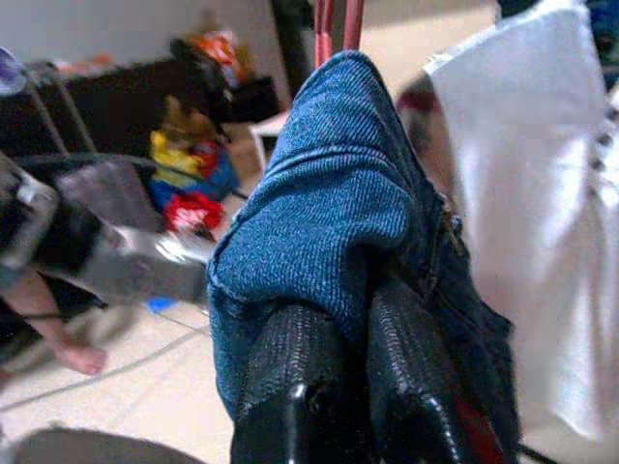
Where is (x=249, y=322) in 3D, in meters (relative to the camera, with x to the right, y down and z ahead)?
(-0.013, 0.020, 0.081)

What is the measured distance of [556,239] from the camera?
0.45 meters

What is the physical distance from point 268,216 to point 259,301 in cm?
2.3

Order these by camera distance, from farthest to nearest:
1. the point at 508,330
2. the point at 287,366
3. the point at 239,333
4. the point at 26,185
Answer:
1. the point at 26,185
2. the point at 508,330
3. the point at 239,333
4. the point at 287,366

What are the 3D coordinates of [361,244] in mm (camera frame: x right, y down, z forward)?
(10, 3, 77)

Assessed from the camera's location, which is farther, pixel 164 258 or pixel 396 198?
pixel 164 258

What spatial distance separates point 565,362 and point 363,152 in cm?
57.1

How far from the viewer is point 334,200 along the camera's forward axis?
0.283ft

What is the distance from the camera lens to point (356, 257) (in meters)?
0.07

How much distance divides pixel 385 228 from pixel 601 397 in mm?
618

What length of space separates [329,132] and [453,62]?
353 mm

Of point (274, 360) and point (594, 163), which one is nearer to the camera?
point (274, 360)

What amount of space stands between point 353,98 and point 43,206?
246 millimetres

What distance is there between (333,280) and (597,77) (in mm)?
451

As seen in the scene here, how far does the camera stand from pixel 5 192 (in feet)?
0.82

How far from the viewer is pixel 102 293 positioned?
0.30 meters

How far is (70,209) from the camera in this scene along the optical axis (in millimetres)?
279

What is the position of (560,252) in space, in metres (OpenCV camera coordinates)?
(0.295, 0.031, 0.460)

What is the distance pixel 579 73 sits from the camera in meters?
0.39

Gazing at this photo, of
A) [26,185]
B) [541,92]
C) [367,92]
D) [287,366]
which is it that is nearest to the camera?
[287,366]

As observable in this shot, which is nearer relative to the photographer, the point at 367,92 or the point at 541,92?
the point at 367,92

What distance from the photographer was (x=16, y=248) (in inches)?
10.11

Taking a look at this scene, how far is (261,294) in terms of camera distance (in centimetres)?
7.3
